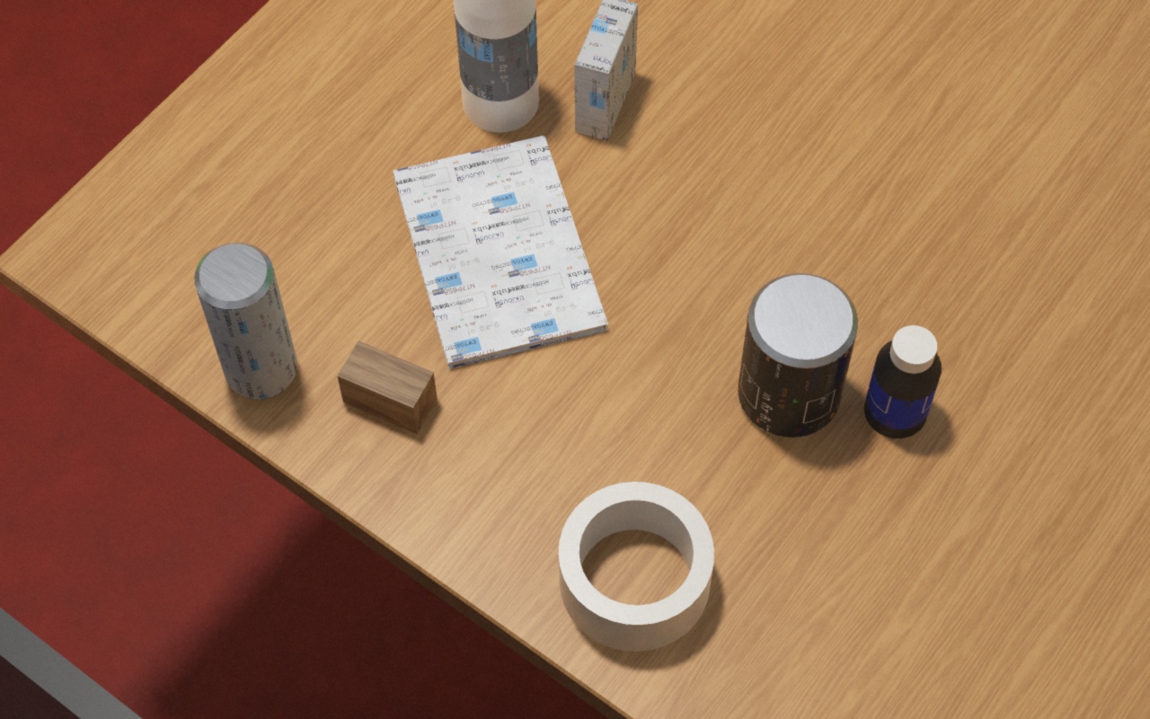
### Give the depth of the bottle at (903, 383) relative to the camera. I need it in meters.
The depth is 1.35 m.

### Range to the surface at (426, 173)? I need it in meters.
It's roughly 1.51 m from the lens.

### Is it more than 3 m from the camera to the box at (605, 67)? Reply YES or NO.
NO.

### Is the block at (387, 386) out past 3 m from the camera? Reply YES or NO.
NO.

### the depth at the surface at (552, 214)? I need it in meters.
1.49 m.

